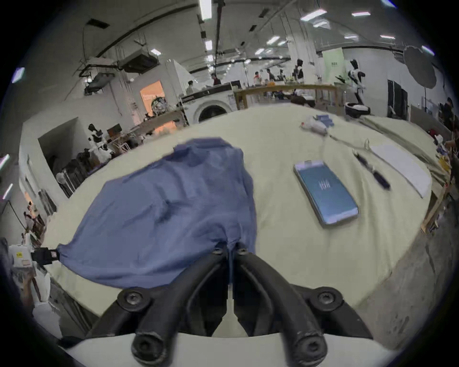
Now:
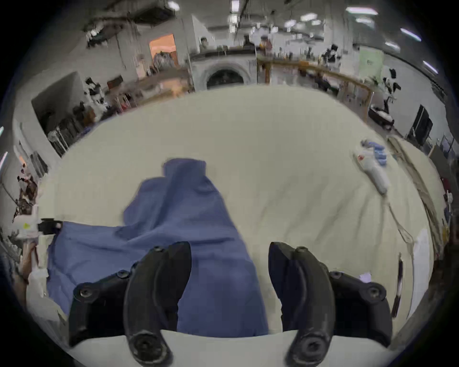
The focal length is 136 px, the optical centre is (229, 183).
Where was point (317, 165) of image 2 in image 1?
[271, 133]
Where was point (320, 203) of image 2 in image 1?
[272, 143]
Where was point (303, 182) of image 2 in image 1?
[261, 139]
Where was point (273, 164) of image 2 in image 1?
[244, 138]
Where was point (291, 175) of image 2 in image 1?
[254, 139]
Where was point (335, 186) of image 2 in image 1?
[282, 137]
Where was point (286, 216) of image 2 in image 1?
[252, 150]
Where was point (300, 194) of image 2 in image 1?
[260, 143]
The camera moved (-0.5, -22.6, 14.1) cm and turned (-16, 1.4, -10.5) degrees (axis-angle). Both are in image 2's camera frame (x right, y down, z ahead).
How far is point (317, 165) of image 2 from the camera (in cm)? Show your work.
In image 1: (271, 133)
Lens distortion: too large to triangulate
Estimated depth ≈ 24.3 cm
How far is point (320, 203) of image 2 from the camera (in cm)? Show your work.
In image 1: (272, 143)
Lens distortion: too large to triangulate
Estimated depth ≈ 19.3 cm
